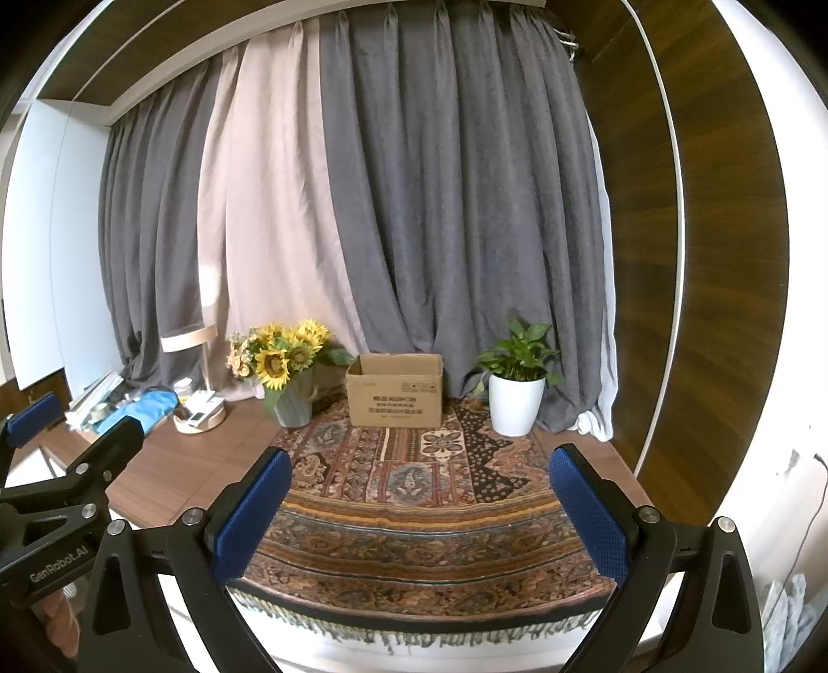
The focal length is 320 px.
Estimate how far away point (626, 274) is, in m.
0.60
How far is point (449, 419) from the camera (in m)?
0.83
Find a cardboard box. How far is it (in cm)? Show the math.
Position in the image: (392, 391)
Opposite edges: (346, 389), (441, 391)
Apparent span = sqrt((441 - 346)^2 + (391 - 389)^2) = 95 px
Actual span ≈ 22.9 cm
Distance from the camera = focal length * actual span / apparent span = 320 * 22.9 / 95 = 77.1 cm
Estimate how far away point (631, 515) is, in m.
0.06
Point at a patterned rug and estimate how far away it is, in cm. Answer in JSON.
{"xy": [398, 531], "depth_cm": 47.0}
